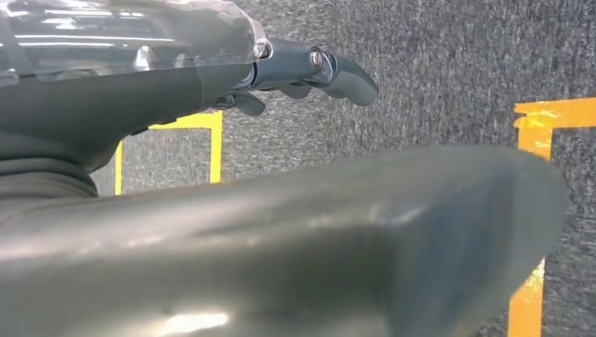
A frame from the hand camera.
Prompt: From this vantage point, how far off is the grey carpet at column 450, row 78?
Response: 32.8 cm

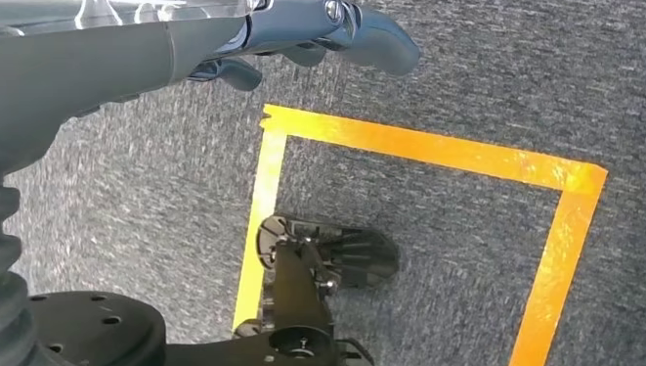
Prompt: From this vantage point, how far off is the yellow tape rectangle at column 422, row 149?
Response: 38.5 cm

